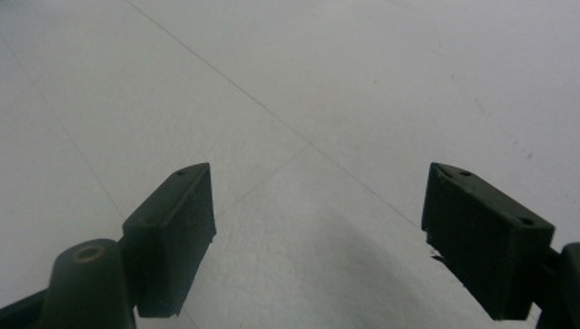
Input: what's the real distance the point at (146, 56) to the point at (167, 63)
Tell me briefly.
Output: Approximately 0.020 m.
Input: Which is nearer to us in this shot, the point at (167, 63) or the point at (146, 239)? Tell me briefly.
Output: The point at (146, 239), by the look of it.
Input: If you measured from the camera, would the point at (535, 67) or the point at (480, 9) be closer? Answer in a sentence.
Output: I'd say the point at (535, 67).
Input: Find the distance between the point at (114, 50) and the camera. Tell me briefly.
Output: Close to 0.224 m.
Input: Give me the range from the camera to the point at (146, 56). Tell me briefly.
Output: Close to 0.219 m.
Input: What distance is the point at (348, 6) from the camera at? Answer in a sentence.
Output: Its depth is about 0.241 m.
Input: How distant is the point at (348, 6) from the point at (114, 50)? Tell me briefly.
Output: Looks like 0.175 m.
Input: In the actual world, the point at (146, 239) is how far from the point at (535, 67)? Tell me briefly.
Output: Roughly 0.235 m in a straight line.
